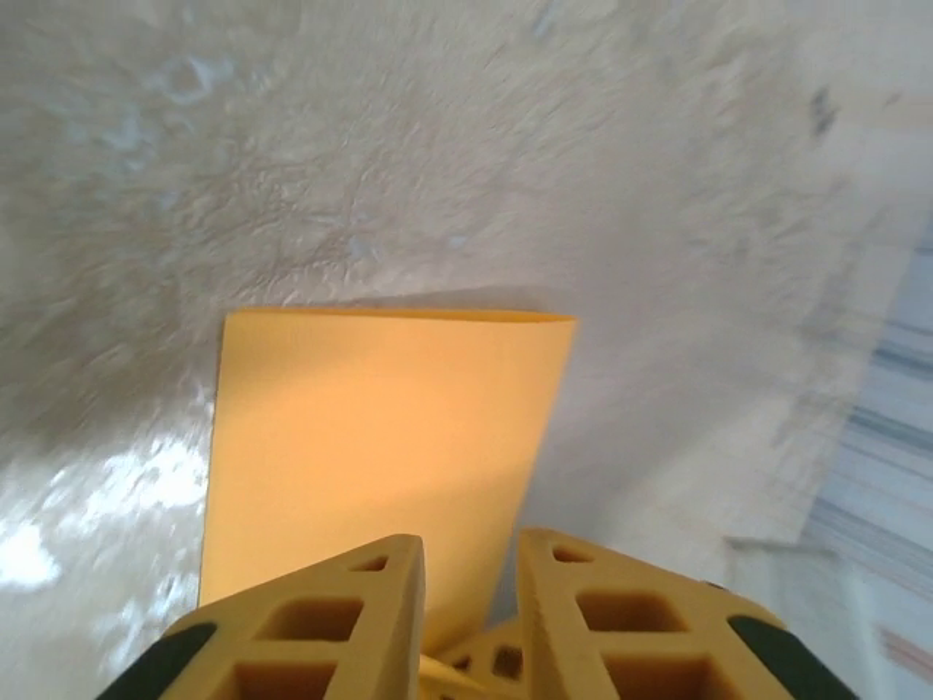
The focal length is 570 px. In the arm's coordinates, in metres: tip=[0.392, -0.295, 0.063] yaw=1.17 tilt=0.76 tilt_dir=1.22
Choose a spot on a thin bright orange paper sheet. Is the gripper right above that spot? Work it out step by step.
Thin bright orange paper sheet: pixel (368, 426)
Going straight down, the gripper lands at: (326, 443)
Offset right in the image: about 0.010 m
Offset up in the image: about 0.000 m
Image right, in the arm's axes = (cos(yaw), sin(yaw)) = (cos(1.17), sin(1.17)) = (0.390, 0.921)
Image up, in the arm's axes = (-sin(yaw), cos(yaw)) = (-0.921, 0.390)
Move = offset right * image right + offset up * image up = 0.010 * (0.390, 0.921) + 0.000 * (-0.921, 0.390) = (0.004, 0.009) m
Goal = tip + move = (0.392, -0.295) + (0.004, 0.009) = (0.396, -0.286) m
Length of the move = sqrt(0.004^2 + 0.009^2) = 0.010 m
Lined up (within 0.02 m)? 0.010 < 0.02, so yes
